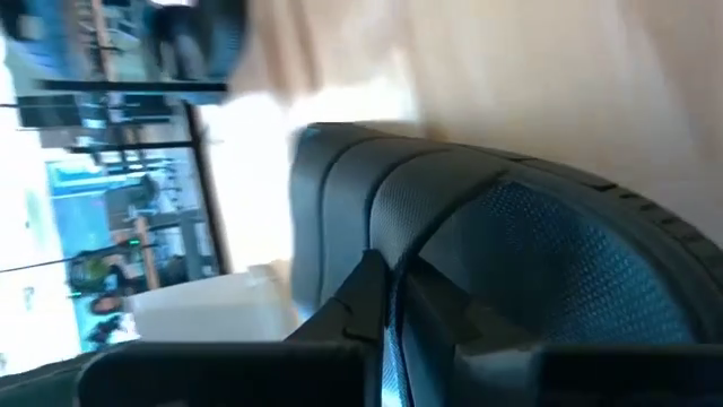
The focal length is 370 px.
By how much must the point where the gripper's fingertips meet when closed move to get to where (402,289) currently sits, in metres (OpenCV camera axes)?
(-0.001, 0.001, -0.020)

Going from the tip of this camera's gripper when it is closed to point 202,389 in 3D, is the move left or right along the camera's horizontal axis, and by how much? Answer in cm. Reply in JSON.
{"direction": "left", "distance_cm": 2.6}

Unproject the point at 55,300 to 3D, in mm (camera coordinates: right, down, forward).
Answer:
(-2329, 705, 2735)

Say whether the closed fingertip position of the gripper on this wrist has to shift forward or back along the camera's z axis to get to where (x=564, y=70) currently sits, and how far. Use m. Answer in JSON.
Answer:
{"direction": "forward", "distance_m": 0.023}

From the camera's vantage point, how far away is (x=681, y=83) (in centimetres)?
10.7

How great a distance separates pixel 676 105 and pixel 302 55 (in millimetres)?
245

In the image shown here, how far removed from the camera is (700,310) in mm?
79

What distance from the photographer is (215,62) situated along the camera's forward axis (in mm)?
402

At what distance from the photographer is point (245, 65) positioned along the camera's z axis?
1.275 feet

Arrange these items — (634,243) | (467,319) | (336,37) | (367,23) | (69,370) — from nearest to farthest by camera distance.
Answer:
(467,319) → (634,243) → (367,23) → (336,37) → (69,370)

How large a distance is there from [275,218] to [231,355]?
364 mm

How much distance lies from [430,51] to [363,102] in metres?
0.063

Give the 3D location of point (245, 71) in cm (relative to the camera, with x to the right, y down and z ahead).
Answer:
(-12.7, -14.5, 39.2)

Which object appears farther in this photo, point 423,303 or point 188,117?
point 188,117

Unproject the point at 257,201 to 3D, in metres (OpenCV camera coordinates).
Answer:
(-0.125, -0.006, 0.427)

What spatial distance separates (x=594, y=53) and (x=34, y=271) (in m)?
3.646

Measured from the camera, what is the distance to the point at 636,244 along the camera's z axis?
0.090 m

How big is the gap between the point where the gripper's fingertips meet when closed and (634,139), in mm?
89

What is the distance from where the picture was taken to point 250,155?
1.379ft

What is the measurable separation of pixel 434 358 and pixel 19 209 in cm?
360.8

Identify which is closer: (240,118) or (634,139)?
(634,139)

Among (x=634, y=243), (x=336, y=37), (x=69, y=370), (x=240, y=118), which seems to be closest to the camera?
(x=634, y=243)

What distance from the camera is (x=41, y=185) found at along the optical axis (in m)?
2.696

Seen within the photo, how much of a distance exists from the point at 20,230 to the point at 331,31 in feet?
11.374

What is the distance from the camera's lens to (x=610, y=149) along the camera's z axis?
0.125 metres

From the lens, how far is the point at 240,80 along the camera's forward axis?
409 mm

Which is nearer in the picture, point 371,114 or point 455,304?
point 455,304
